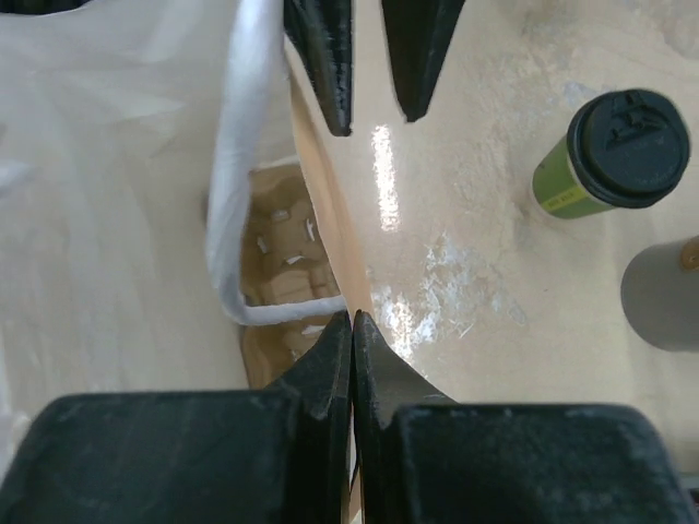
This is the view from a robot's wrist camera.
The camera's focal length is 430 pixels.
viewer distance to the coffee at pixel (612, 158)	12.0 inches
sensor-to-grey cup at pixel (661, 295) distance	14.2 inches
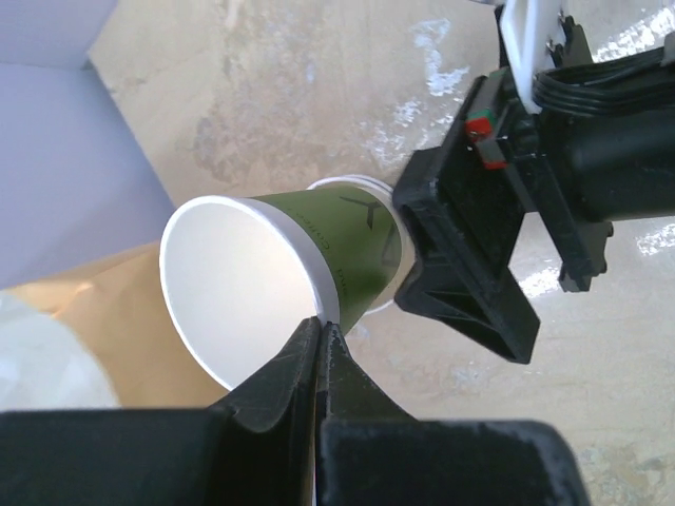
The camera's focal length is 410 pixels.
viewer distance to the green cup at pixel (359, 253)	6.4 inches
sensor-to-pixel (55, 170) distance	17.7 inches
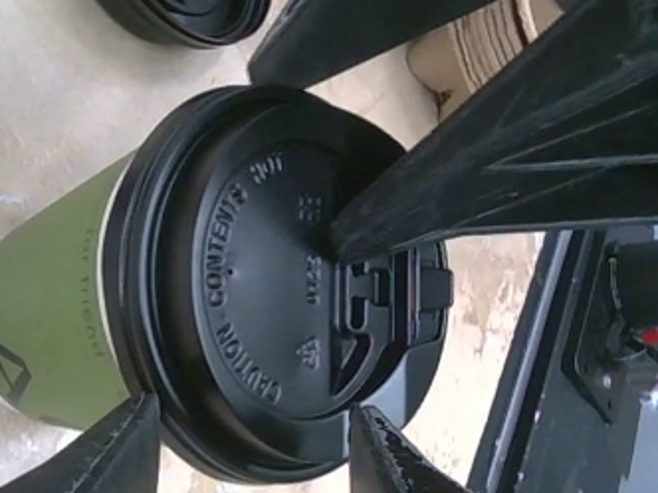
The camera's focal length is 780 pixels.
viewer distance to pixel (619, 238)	23.0 inches
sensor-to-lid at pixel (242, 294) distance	5.9 inches
